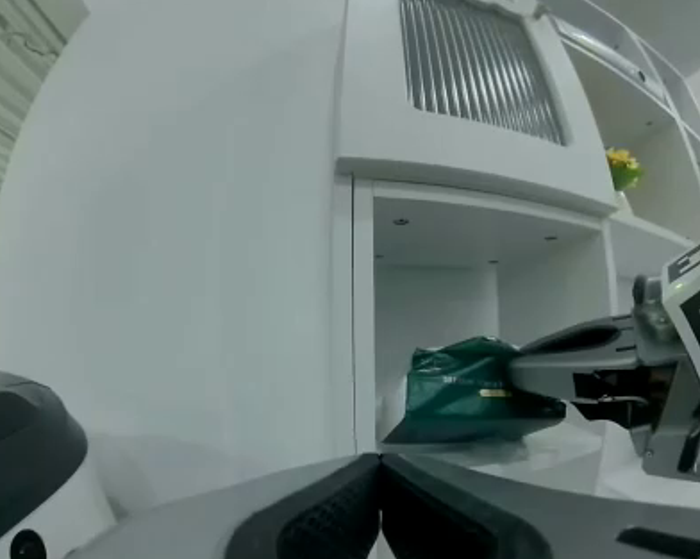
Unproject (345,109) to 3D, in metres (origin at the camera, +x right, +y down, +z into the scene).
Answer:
(-0.006, -0.137, 0.206)

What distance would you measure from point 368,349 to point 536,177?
0.692 ft

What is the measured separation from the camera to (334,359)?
0.187 metres

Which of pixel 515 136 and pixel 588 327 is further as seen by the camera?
pixel 515 136

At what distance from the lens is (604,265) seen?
219 mm

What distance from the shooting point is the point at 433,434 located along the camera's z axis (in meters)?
0.195

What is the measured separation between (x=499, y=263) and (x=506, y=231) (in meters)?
0.156

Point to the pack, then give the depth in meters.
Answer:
(458,392), 0.179 meters

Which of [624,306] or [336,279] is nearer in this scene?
[336,279]

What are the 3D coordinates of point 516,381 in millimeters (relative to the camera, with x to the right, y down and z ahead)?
(127, 75, 171)

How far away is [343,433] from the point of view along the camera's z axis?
178 millimetres

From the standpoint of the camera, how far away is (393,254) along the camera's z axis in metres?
0.375

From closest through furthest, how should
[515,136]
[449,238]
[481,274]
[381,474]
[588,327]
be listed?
[381,474], [588,327], [515,136], [449,238], [481,274]

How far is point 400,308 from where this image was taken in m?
0.431

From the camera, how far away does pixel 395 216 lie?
0.808 ft

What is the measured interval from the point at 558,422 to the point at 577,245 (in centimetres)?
21.1

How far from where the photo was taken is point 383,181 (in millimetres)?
214

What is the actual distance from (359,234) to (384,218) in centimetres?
5.8
